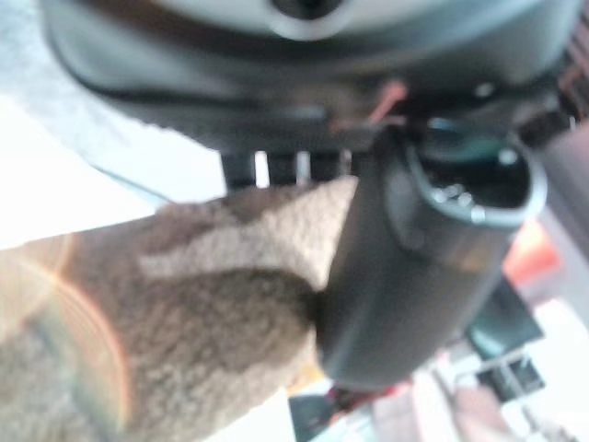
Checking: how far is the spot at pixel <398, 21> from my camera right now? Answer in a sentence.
The distance between the lens and the spot at pixel <398, 21> is 48 millimetres.
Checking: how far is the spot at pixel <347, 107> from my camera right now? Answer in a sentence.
The distance between the lens and the spot at pixel <347, 107> is 59 millimetres.
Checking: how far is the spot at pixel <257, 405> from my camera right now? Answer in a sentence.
The distance between the lens and the spot at pixel <257, 405> is 85 millimetres.
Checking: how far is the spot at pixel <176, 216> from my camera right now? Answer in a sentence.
The distance between the lens and the spot at pixel <176, 216> is 86 millimetres.
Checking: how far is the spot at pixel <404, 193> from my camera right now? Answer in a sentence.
The distance between the lens and the spot at pixel <404, 193> is 47 millimetres.
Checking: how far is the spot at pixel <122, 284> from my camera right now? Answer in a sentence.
The distance between the lens and the spot at pixel <122, 284> is 74 millimetres.
